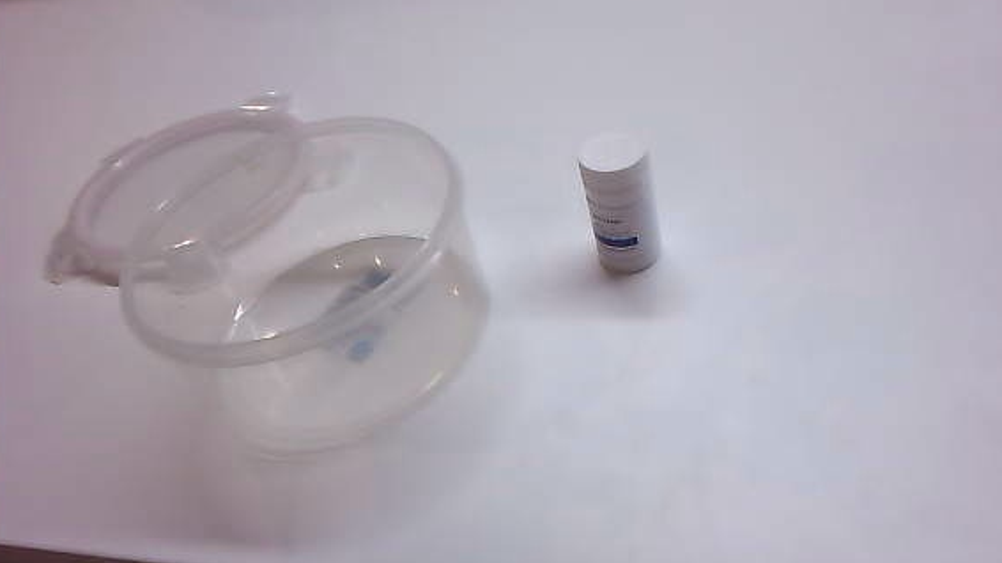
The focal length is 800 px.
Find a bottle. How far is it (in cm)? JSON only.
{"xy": [611, 158], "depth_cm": 36.7}
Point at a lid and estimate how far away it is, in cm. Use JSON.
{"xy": [140, 176], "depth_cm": 56.1}
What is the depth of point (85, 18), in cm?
80.1
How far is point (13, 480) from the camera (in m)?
0.386
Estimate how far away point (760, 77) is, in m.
0.504
